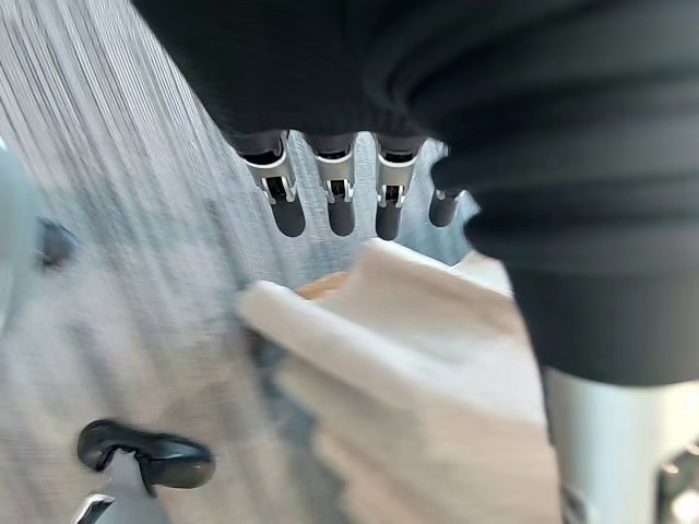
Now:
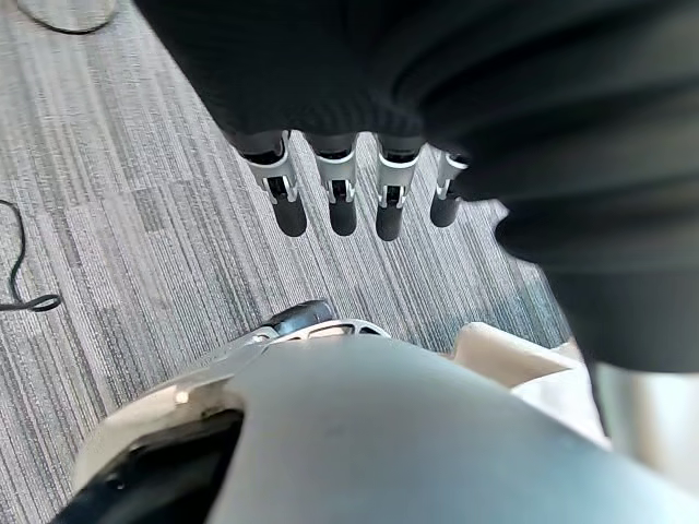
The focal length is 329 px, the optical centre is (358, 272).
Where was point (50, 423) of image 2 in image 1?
out of view
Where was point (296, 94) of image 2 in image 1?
on the gripper
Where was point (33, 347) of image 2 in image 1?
out of view
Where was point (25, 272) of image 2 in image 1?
out of view
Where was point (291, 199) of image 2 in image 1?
on the gripper
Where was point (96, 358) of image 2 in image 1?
out of view
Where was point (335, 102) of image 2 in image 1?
on the gripper
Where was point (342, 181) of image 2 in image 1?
on the gripper
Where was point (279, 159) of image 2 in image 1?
on the gripper
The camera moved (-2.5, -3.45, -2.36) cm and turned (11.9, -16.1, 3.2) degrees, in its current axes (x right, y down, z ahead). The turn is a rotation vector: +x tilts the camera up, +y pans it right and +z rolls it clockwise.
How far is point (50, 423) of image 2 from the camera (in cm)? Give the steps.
Same point in image 1: out of view, so can't triangulate
Estimated depth: about 50.1 cm
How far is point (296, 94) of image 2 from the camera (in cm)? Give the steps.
Same point in image 1: it moves with the camera, so can't triangulate
Estimated depth: about 7.2 cm
